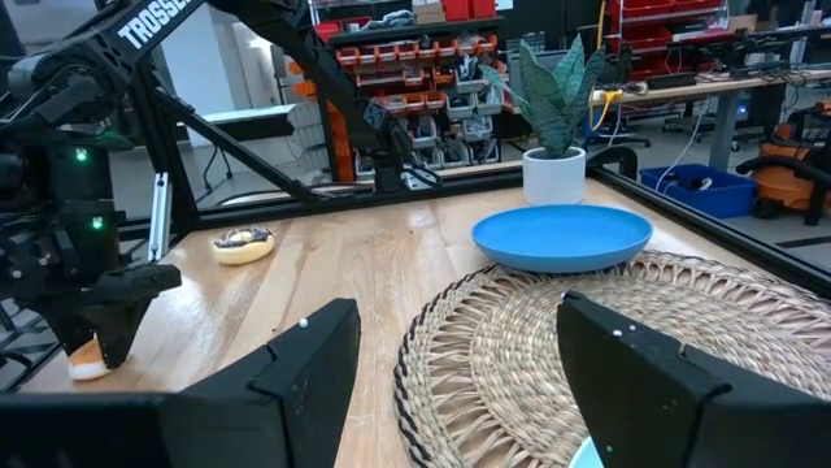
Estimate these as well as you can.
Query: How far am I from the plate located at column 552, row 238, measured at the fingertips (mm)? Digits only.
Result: 435
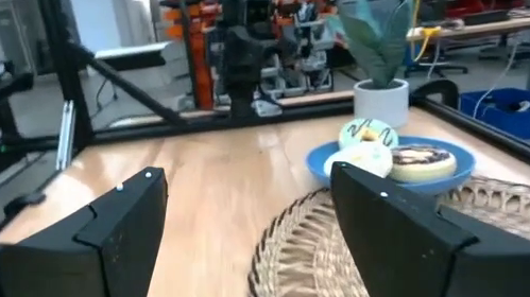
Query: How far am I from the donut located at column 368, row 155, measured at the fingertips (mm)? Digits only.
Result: 357
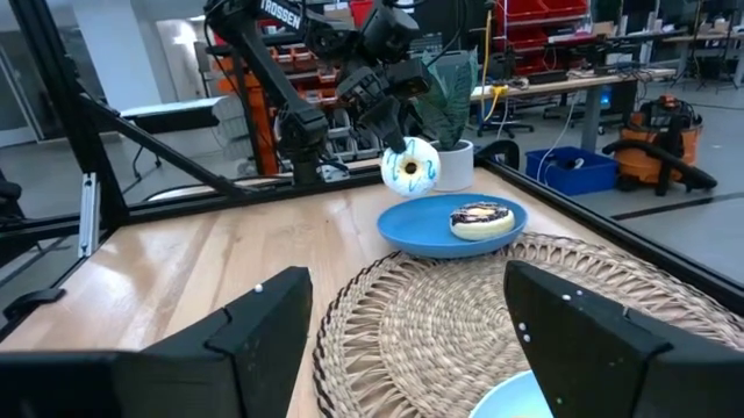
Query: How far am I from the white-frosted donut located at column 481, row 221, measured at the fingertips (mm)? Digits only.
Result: 381
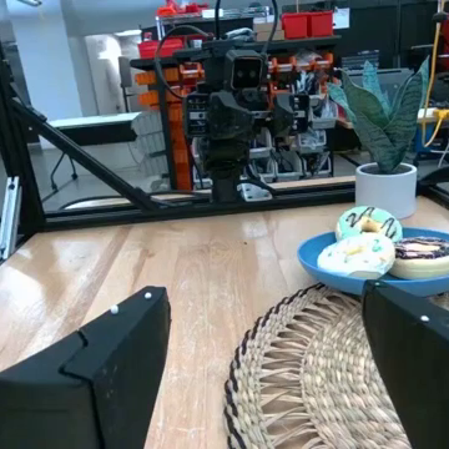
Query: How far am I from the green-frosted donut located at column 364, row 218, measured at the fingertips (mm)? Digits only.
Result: 442
